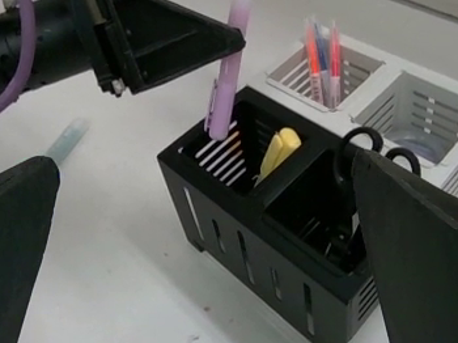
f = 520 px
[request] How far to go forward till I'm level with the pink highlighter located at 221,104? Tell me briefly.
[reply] Approximately 16.0 cm.
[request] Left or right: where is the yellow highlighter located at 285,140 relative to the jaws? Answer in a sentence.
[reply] Pretty sure it's right.
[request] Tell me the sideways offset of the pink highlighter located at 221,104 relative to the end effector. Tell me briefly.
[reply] Just about 0.6 cm to the right.
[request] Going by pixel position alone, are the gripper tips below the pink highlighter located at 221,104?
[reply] Yes.
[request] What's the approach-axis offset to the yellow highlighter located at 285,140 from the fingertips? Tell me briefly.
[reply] 15.4 cm.
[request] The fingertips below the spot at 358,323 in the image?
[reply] No.
